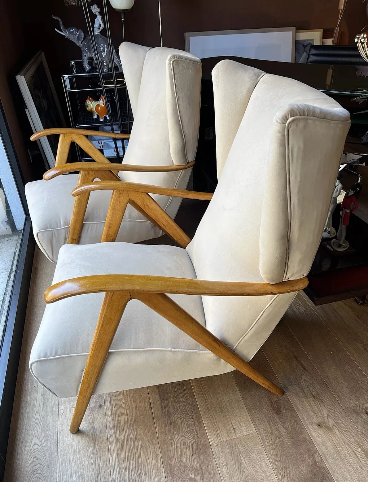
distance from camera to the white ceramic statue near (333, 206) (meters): 2.01
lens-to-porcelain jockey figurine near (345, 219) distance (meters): 1.99
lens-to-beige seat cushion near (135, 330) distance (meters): 1.49
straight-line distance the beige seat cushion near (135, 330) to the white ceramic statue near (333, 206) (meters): 0.94
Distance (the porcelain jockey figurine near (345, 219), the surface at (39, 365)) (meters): 1.20
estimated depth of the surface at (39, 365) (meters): 1.43
